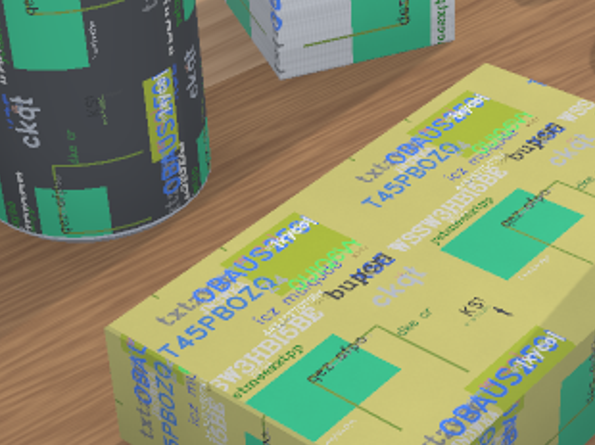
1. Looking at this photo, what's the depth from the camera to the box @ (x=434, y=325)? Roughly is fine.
~0.41 m
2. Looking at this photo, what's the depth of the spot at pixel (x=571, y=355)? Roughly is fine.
~0.40 m
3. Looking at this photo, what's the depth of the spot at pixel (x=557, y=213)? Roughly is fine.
~0.44 m
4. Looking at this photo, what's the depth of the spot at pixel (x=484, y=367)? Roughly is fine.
~0.39 m
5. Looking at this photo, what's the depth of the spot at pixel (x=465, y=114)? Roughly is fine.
~0.48 m
